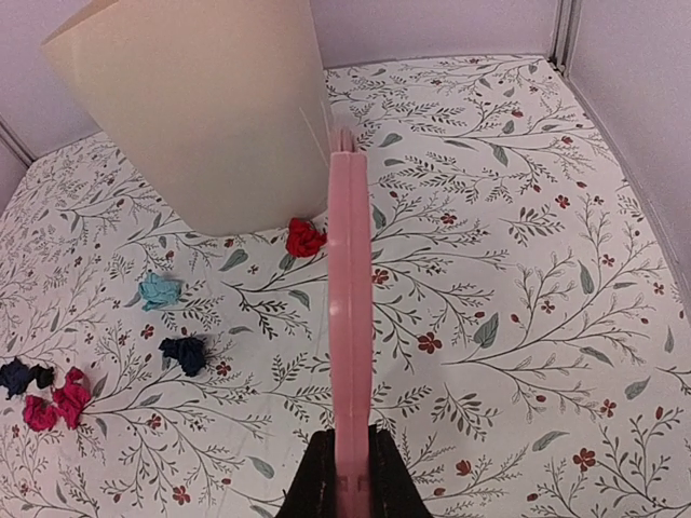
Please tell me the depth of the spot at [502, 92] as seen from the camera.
17.4in

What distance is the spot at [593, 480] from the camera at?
7.8in

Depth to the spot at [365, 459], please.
3.0in

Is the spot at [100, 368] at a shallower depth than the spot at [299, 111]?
no

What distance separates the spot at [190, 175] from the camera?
11.3in

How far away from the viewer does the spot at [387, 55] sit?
21.1in

